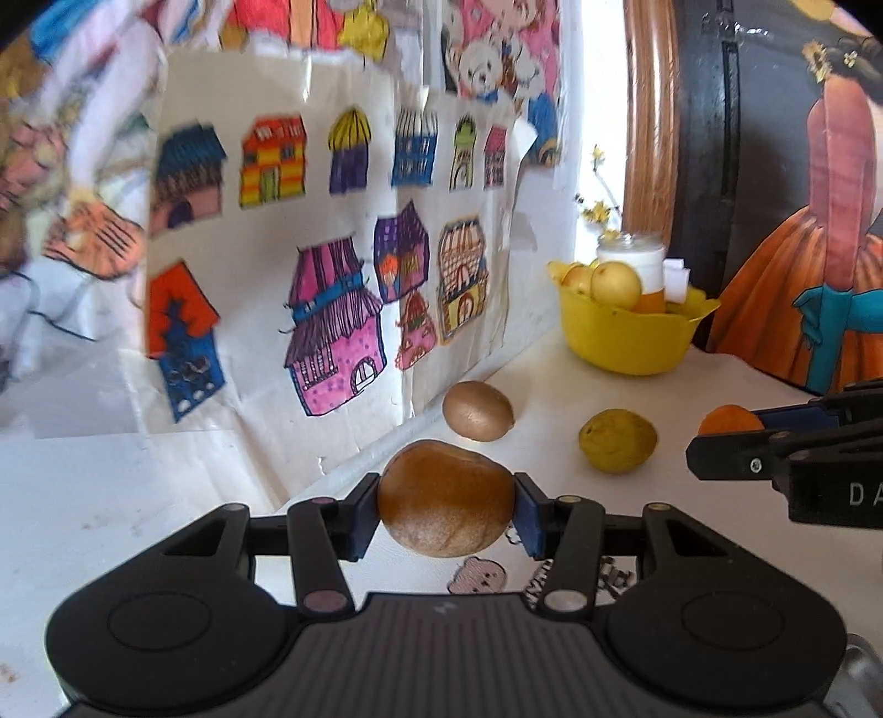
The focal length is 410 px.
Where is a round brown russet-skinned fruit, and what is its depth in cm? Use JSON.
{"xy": [446, 506], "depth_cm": 12.3}
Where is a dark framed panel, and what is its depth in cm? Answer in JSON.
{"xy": [712, 166], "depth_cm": 55.9}
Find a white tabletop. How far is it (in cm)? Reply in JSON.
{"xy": [111, 497], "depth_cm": 16.0}
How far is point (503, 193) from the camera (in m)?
0.367
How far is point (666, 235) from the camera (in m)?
0.499
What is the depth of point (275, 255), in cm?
20.3
